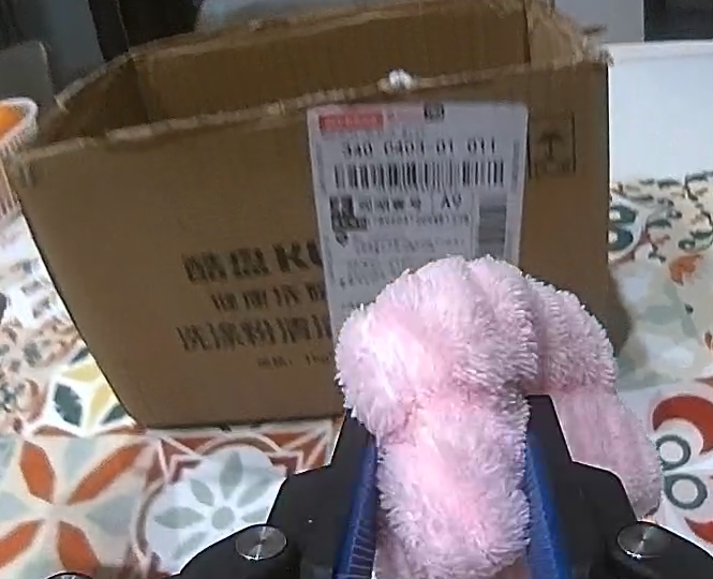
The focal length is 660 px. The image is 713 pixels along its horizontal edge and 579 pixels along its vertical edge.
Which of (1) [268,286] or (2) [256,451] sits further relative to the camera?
(2) [256,451]

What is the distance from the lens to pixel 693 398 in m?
0.27

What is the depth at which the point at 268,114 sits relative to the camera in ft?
0.71

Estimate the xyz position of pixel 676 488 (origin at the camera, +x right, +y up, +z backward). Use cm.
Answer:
(12.5, -8.2, -23.5)

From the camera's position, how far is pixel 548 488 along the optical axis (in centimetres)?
9.0

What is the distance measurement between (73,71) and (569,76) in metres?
1.81

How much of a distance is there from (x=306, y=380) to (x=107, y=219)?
10.9 cm

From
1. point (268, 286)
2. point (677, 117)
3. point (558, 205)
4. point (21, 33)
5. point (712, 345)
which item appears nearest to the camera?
point (558, 205)

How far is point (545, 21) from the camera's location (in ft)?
0.92

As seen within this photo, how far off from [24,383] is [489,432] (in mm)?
354

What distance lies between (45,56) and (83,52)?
1.00 meters

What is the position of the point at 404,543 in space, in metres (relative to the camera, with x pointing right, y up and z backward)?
(0.007, -0.043, -0.105)

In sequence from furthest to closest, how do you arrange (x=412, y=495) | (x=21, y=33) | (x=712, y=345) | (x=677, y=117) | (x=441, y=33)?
1. (x=21, y=33)
2. (x=677, y=117)
3. (x=441, y=33)
4. (x=712, y=345)
5. (x=412, y=495)

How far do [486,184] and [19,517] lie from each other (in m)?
0.27

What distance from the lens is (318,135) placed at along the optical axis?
219mm

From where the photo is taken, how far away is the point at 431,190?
229 mm

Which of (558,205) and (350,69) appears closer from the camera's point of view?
(558,205)

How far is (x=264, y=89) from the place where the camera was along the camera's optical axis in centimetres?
35.5

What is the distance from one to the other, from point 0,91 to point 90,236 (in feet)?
2.29

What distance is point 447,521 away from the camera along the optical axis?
0.10m

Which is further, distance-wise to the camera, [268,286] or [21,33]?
[21,33]

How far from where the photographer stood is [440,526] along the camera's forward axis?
0.10 m

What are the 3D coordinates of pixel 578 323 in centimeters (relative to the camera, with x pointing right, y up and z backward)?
(4.2, -0.7, -12.1)
